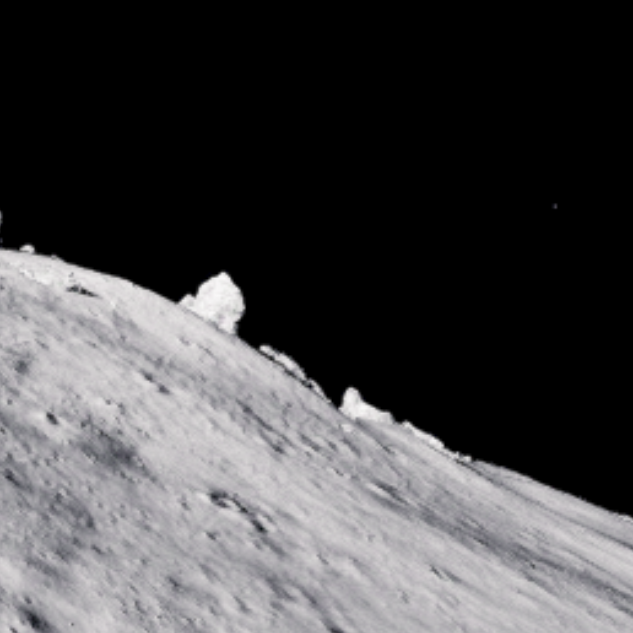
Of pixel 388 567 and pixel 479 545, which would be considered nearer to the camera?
pixel 388 567

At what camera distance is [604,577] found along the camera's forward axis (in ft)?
93.3

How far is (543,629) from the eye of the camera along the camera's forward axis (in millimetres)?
18119

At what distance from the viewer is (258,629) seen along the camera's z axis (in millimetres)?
12119

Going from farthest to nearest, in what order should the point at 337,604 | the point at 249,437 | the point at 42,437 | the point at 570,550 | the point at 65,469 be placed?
1. the point at 570,550
2. the point at 249,437
3. the point at 42,437
4. the point at 65,469
5. the point at 337,604

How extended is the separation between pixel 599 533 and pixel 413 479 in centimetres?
1671

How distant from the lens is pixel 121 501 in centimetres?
1522

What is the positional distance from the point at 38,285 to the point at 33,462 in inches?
966

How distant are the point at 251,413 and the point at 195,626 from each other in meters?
19.5

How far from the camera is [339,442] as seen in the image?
33265 millimetres

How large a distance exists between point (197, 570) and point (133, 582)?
1653 millimetres

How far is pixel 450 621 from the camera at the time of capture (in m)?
15.9

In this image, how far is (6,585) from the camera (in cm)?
1041

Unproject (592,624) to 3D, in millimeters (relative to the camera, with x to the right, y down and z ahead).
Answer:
(7261, 8245, 20417)

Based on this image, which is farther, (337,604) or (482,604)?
(482,604)

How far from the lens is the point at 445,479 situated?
38.3 m

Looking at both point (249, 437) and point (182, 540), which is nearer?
point (182, 540)

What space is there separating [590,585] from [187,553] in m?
17.0

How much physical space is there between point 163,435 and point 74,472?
583cm

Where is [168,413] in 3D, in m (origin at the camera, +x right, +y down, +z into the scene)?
(-4.70, 3.22, 24.60)

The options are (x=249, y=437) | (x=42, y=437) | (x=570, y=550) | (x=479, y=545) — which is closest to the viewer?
(x=42, y=437)

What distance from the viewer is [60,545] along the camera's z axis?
12223 millimetres

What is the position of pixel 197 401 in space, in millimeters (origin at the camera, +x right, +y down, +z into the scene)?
(-4327, 3251, 28280)
